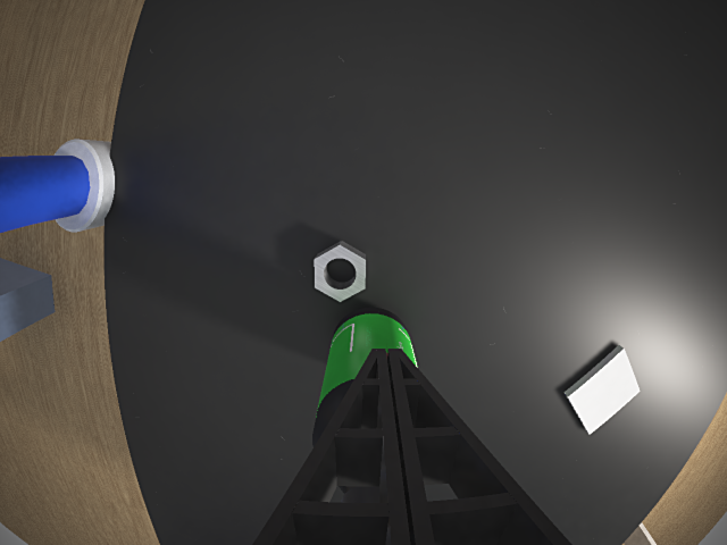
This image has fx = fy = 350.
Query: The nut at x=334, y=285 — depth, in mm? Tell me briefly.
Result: In this image, the depth of the nut at x=334, y=285 is roughly 275 mm.
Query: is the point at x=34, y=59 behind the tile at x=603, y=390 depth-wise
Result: Yes.
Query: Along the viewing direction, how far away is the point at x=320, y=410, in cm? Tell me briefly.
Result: The depth of the point at x=320, y=410 is 18.0 cm.
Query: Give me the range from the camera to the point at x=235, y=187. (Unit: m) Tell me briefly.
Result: Relative to the camera, the point at x=235, y=187 sits at a depth of 0.269 m.
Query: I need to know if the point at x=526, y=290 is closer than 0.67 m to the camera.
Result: Yes.
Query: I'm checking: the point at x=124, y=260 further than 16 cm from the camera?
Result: Yes.
